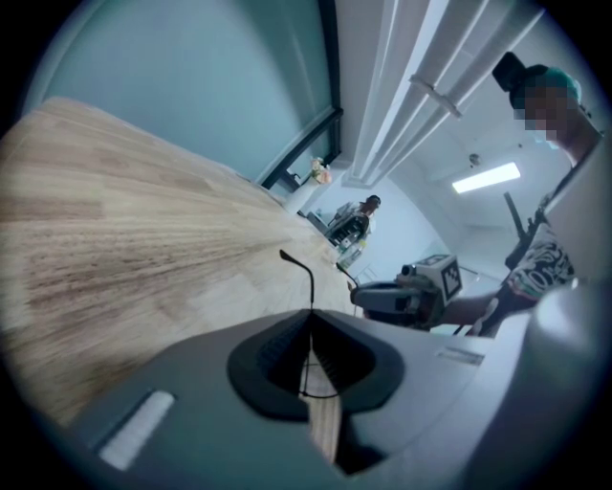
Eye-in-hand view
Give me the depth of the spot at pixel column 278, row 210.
Approximately 66 centimeters.
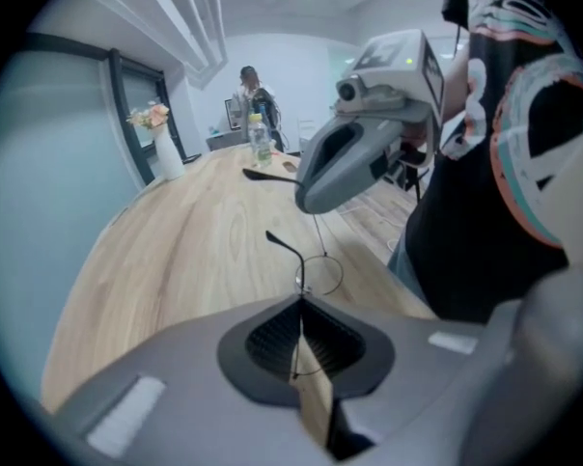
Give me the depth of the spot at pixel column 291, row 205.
Approximately 26 centimeters.
